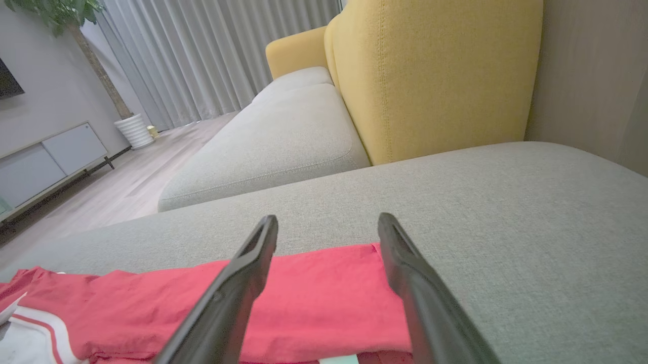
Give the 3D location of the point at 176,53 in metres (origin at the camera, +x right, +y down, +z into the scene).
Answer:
(-1.929, -1.952, 3.184)

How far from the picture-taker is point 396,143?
20.02 inches

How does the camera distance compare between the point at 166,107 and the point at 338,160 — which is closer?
the point at 338,160

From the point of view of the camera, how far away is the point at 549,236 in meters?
0.213

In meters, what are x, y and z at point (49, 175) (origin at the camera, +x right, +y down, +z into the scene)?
(-2.183, -0.218, 1.880)

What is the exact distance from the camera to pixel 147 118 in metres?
3.600

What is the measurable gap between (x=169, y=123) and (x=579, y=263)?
4.472 m

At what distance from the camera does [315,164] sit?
57.7 cm

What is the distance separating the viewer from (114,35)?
3.052 meters

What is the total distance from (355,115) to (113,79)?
3847 mm

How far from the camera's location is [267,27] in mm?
3100

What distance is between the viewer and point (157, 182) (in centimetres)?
177.6

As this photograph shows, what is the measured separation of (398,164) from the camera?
415 mm

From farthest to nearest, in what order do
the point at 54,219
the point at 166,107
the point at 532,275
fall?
the point at 166,107
the point at 54,219
the point at 532,275

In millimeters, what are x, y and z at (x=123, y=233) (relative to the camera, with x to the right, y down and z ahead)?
(-343, 54, 419)

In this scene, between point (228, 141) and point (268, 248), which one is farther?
point (228, 141)

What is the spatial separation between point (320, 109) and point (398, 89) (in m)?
0.475

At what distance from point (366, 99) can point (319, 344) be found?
0.492 meters

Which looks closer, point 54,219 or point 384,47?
point 384,47

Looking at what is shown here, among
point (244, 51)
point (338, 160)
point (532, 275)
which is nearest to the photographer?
point (532, 275)

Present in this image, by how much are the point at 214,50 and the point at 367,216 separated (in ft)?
12.569

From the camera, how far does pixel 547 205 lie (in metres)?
0.246

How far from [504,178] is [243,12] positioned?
3761mm
